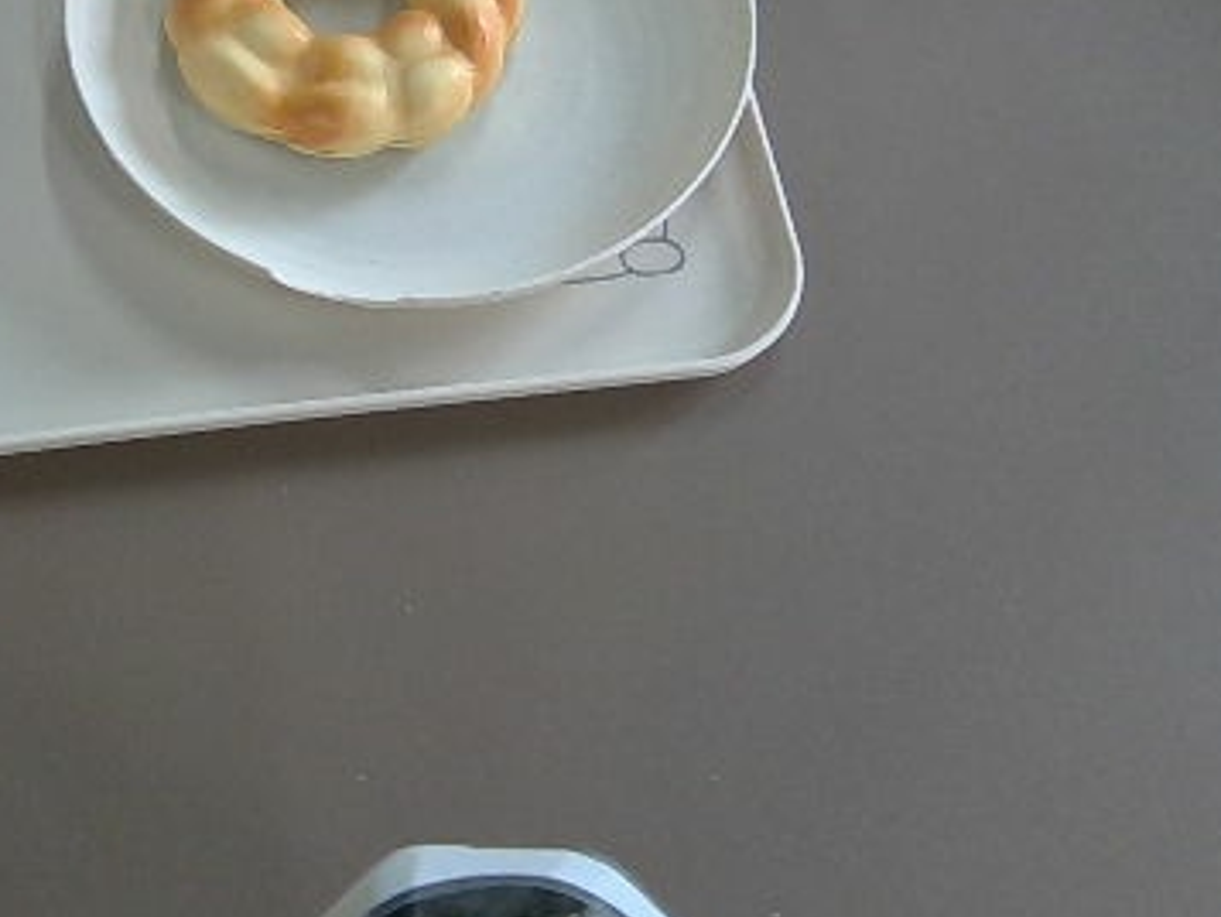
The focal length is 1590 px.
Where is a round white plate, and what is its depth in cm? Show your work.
Position in the image: (613, 114)
Opposite edges: (66, 23), (754, 23)
Size in the image = 754 - 66 = 688 px
Real size: about 20.0 cm
Distance = focal length * real size / size in the image = 1590 * 20.0 / 688 = 46.2 cm
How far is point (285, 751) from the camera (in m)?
0.389
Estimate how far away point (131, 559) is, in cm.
41.0
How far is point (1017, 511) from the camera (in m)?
0.426
